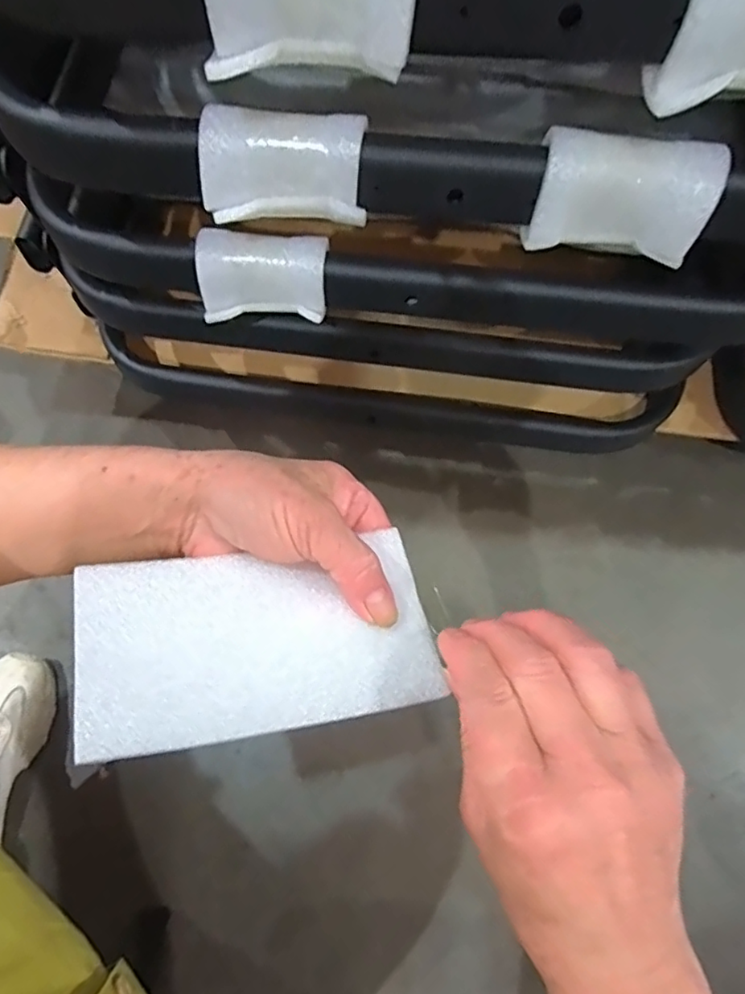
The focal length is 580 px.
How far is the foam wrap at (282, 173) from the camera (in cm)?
29.4
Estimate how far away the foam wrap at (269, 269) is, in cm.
37.4
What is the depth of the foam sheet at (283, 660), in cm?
23.2
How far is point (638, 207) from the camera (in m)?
0.27
